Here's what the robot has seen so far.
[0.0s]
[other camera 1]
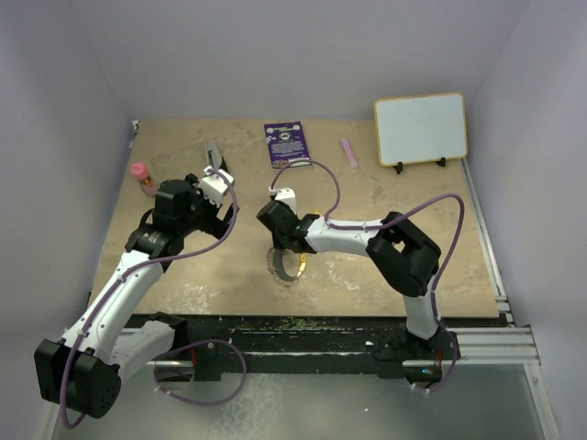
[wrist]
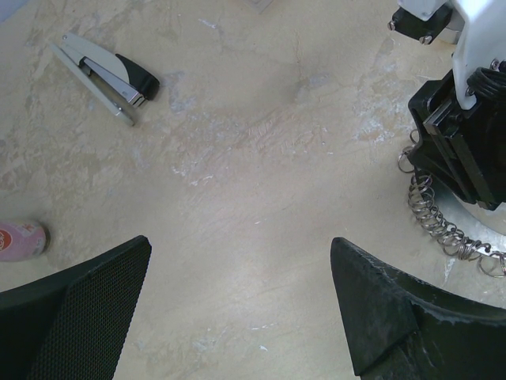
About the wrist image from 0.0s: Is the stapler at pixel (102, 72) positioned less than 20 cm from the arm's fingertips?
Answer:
No
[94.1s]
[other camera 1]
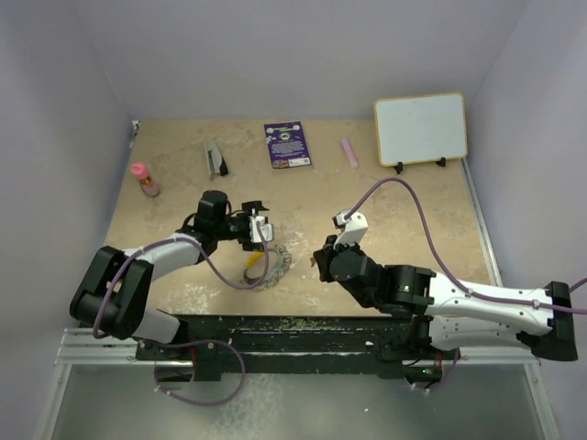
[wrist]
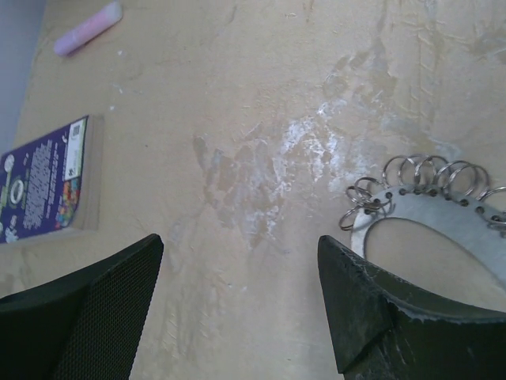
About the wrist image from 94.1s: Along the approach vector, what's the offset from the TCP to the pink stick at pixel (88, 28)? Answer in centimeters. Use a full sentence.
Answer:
The pink stick at pixel (88, 28) lies ahead of the gripper tips, along the gripper axis, by 33.5 cm.
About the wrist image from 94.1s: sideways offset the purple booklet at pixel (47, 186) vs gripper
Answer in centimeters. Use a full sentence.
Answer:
Centering the tool tip on the purple booklet at pixel (47, 186) calls for a sideways translation of 22.9 cm left.
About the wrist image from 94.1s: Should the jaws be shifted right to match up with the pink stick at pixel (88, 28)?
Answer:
No
